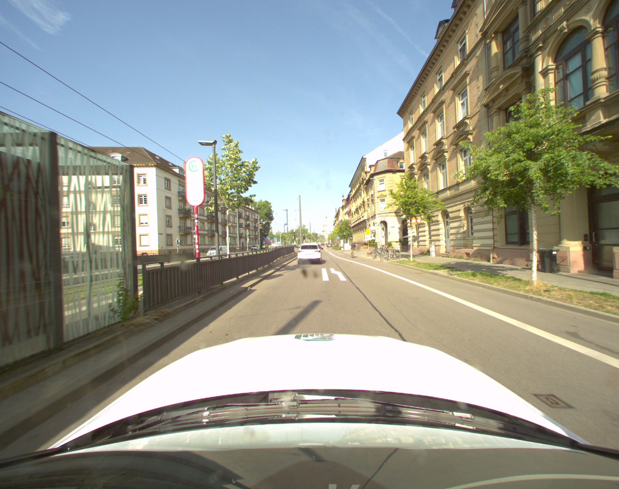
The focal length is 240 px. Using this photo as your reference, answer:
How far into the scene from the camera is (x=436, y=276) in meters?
11.1

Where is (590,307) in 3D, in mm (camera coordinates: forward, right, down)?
(5123, 6025, 1334)

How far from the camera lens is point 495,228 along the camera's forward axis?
13.3 metres

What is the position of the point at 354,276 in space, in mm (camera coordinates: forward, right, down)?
(11249, 2137, 1455)

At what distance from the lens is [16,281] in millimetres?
2703

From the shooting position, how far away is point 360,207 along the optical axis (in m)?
59.0

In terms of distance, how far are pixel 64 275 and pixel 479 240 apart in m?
17.9

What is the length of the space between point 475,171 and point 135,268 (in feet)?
30.8

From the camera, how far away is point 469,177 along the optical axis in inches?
363

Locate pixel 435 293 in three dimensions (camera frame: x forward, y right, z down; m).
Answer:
(7.17, 3.79, 1.44)

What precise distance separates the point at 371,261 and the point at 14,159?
19571 millimetres

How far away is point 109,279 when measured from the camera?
374cm

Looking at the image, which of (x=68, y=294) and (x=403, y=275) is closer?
(x=68, y=294)

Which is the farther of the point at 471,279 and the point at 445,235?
the point at 445,235

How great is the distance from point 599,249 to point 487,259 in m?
5.20

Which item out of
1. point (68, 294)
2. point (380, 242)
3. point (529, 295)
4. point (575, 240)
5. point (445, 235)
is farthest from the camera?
point (380, 242)

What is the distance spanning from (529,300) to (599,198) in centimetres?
601

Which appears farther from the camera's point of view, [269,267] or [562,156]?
[269,267]

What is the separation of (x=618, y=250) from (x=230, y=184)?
1309cm

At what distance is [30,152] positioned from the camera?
276 cm

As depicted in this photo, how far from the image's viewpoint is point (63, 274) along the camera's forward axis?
3051 mm

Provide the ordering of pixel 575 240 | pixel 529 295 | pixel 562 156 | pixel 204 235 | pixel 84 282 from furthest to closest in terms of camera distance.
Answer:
pixel 204 235
pixel 575 240
pixel 529 295
pixel 562 156
pixel 84 282

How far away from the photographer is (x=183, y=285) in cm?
549
